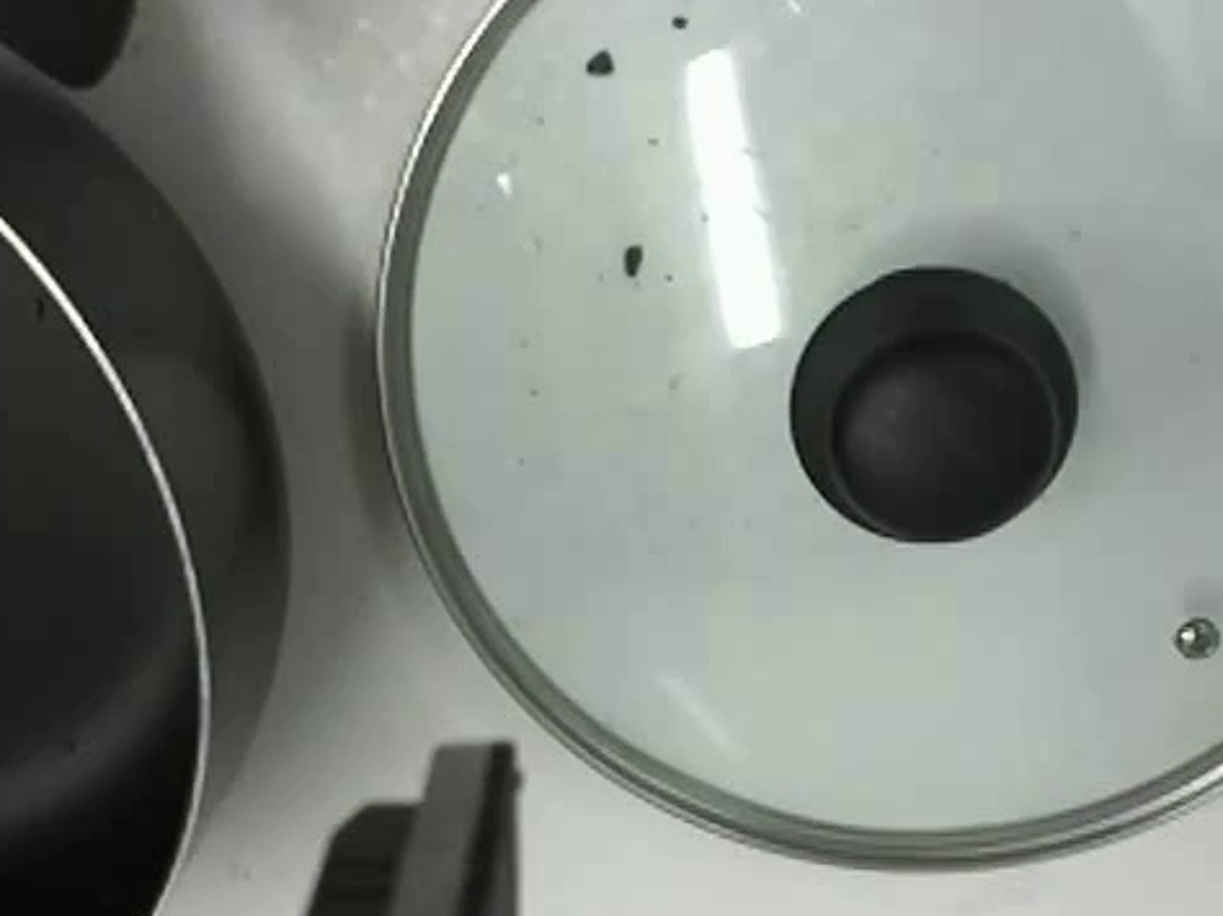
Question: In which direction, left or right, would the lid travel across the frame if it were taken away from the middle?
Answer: right

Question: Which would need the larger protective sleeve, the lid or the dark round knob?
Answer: the lid

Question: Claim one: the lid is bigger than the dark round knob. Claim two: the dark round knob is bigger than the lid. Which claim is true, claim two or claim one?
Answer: claim one

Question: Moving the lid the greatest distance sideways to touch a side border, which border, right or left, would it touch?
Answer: left

